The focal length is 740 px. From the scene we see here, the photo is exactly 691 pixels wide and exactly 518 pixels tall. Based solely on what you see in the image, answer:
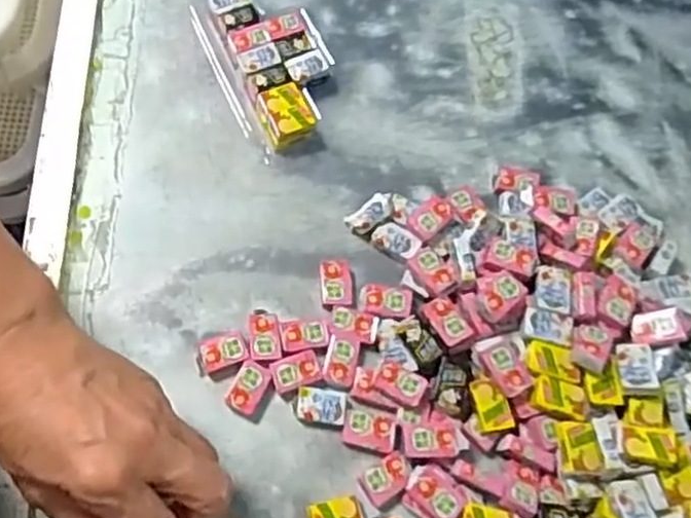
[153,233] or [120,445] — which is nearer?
[120,445]

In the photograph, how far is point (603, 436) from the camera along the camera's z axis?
412 mm

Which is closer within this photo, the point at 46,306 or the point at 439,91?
the point at 46,306

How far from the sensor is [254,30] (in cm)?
47.6

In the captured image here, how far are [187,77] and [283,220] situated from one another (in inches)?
4.79

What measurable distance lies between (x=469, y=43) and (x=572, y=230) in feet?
0.50

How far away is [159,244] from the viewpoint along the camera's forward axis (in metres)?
0.43

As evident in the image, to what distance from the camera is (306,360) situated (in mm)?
418

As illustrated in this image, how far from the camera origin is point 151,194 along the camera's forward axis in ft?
1.45

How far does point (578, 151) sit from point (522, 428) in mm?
187

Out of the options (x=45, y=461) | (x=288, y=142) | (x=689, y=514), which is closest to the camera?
(x=45, y=461)

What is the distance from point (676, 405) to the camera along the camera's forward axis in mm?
424

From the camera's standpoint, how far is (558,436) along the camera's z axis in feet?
1.35

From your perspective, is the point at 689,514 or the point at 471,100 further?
the point at 471,100

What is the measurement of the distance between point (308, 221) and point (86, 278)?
137 mm

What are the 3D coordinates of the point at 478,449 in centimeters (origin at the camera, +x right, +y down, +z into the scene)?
(6.7, 9.8, 41.9)

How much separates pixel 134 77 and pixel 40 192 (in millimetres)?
102

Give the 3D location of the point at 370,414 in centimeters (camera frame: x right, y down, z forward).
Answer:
(1.1, 8.2, 41.4)

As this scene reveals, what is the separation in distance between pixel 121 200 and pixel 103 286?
0.180ft

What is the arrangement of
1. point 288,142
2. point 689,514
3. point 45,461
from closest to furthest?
point 45,461 → point 689,514 → point 288,142

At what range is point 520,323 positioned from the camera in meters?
0.43

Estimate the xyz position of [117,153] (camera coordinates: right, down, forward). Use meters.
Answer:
(-0.144, -0.066, 0.449)

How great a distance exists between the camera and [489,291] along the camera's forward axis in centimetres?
42.0
